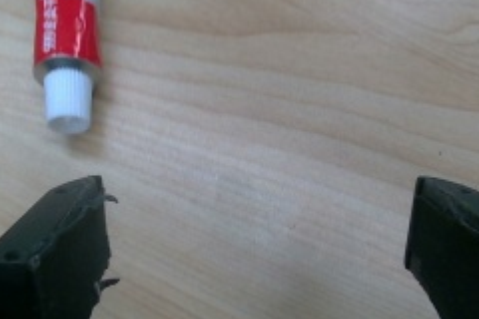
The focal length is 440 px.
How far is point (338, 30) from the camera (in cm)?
16.4
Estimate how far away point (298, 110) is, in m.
0.154
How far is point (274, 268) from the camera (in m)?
0.139
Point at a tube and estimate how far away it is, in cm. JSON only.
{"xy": [66, 54], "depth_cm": 13.4}
